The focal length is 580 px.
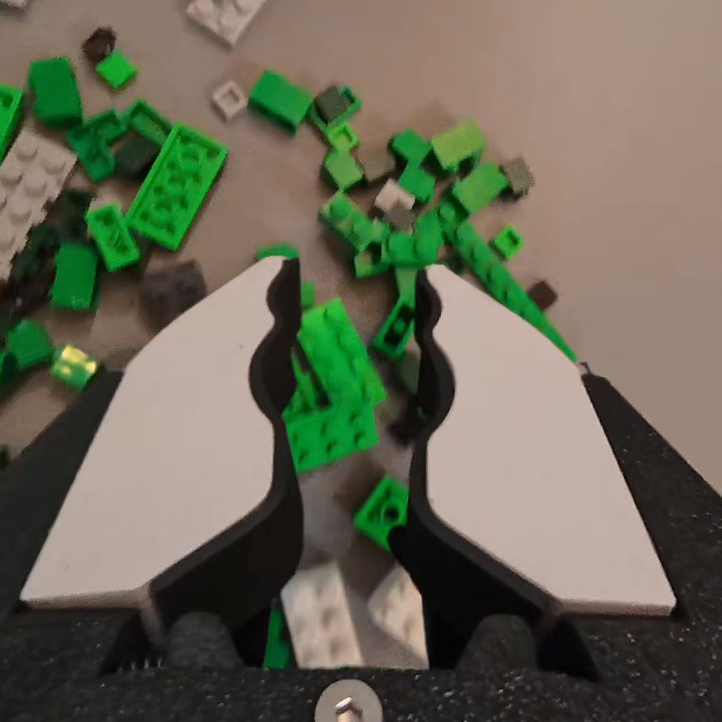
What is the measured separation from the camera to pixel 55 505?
0.240ft

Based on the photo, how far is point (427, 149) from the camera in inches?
6.62

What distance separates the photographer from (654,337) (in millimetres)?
189

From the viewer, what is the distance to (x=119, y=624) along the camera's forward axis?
0.204 ft

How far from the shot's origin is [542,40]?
7.21 inches

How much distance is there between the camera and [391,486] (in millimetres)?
170

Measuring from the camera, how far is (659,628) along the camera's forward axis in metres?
0.063

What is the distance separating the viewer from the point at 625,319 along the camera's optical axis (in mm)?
187

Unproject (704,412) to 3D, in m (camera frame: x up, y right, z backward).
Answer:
(-0.016, 0.111, -0.192)

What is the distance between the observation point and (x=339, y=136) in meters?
0.170
